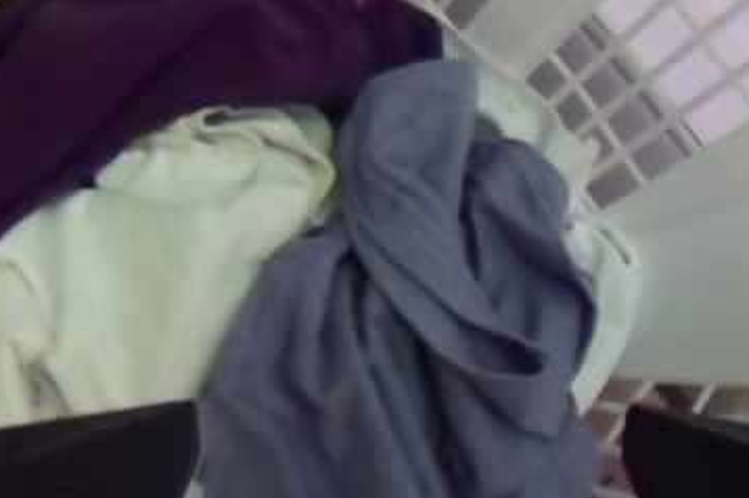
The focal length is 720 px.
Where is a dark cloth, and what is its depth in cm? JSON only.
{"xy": [80, 80], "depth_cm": 25.7}
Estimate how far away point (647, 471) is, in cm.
10.0
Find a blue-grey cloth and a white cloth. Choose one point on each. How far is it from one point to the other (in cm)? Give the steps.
Blue-grey cloth: pixel (394, 352), depth: about 25.1 cm
White cloth: pixel (145, 266), depth: about 25.5 cm
Offset in the image plane: about 9.7 cm
Depth offset = 25.5 - 25.1 = 0.4 cm
Straight-line distance = sqrt(offset in the image plane^2 + depth offset^2) = sqrt(9.7^2 + 0.4^2) = 9.7 cm
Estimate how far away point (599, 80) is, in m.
0.323
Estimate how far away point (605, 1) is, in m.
0.296
